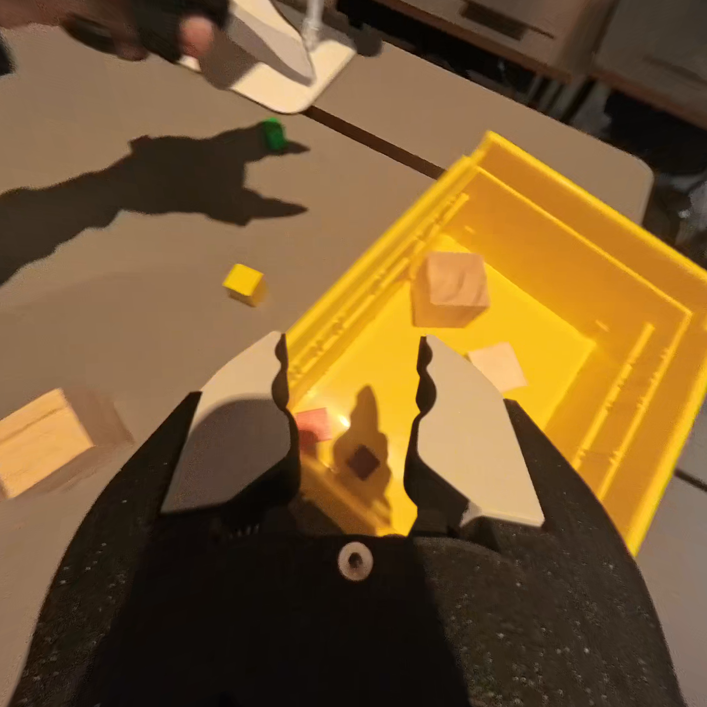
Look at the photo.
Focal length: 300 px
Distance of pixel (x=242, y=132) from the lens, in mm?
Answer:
341 mm
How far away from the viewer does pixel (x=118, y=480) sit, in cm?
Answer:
6.4 cm
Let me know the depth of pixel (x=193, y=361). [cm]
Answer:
26.6 cm
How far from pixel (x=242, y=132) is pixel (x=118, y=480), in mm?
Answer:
402 mm
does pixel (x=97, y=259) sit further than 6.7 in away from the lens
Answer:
yes
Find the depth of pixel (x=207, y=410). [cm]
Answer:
8.2 cm
